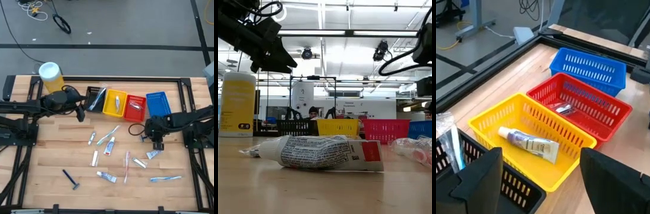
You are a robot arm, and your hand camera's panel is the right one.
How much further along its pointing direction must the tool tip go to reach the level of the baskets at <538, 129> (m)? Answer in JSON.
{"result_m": 0.24}
